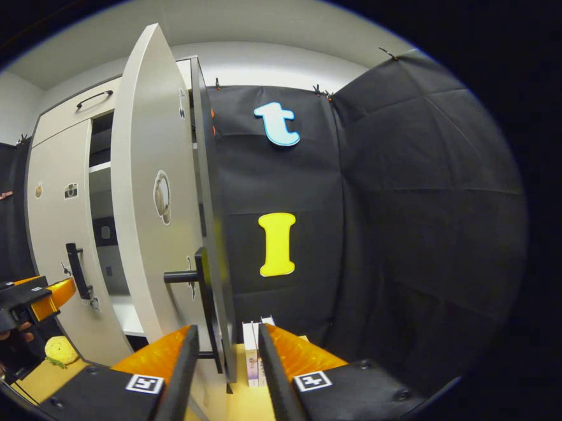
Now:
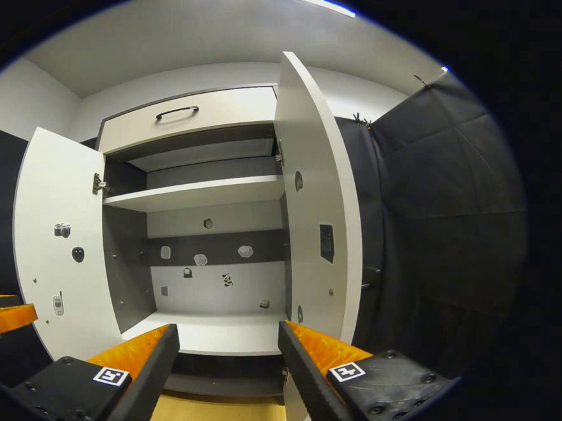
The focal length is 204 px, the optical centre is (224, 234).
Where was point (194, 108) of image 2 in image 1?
[109, 92]
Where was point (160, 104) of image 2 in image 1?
[85, 92]
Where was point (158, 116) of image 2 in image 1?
[79, 104]
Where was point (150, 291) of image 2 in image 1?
hidden
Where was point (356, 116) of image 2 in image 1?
[316, 87]
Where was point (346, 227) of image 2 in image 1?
[111, 196]
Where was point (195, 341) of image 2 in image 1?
[130, 322]
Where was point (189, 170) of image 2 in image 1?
hidden
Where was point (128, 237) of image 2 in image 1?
hidden
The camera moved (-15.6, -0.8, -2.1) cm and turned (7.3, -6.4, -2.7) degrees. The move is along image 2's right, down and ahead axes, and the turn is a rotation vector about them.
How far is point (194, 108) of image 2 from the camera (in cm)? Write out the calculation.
Match in image 1: (109, 92)
Lens distortion: too large to triangulate
Estimated depth: about 42.4 cm
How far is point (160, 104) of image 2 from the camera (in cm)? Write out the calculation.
Match in image 1: (85, 92)
Lens distortion: too large to triangulate
Estimated depth: about 45.2 cm
